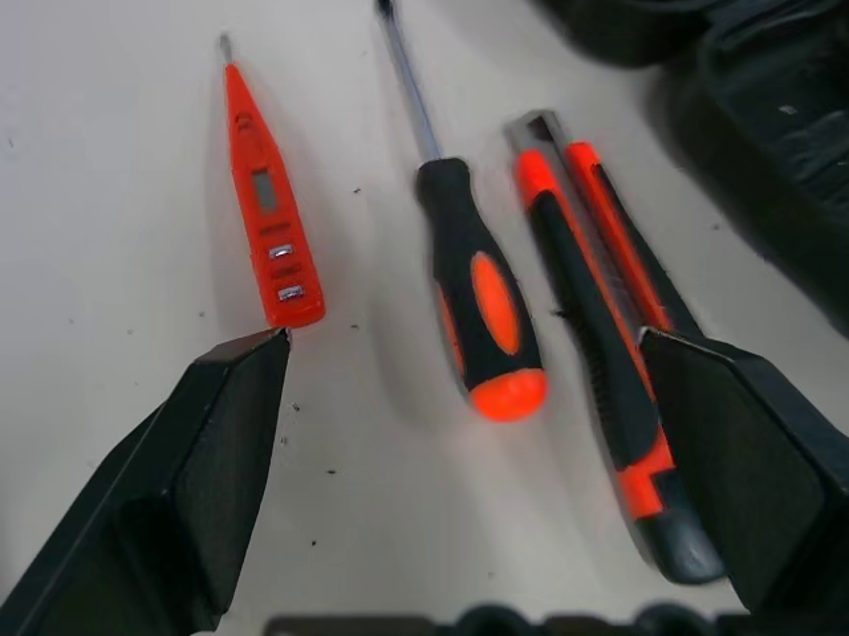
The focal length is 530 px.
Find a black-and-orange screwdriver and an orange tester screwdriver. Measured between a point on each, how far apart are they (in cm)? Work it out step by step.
Black-and-orange screwdriver: pixel (484, 312), depth ≈ 14.8 cm
Orange tester screwdriver: pixel (284, 268), depth ≈ 15.9 cm
Difference in the image plane ≈ 6.1 cm
Depth difference = 15.9 − 14.8 = 1.1 cm
Distance = √(difference in the image plane² + depth difference²) = √(6.1² + 1.1²) = 6.2 cm
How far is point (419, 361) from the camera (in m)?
0.160
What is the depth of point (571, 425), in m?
0.155
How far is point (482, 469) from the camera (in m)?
0.149
